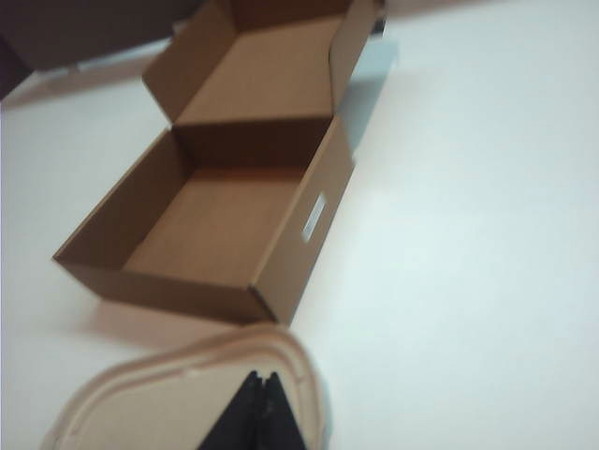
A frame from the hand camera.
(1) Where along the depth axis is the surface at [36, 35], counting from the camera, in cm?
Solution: That's 87.2 cm.
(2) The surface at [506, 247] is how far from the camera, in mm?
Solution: Somewhere near 301 mm.
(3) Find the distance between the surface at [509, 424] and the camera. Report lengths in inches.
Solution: Somewhere near 9.0 in.
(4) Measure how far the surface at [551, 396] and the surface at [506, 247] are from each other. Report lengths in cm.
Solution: Estimated: 10.5 cm.
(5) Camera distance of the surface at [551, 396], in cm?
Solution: 23.1 cm from the camera.
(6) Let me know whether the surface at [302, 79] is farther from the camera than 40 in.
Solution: no
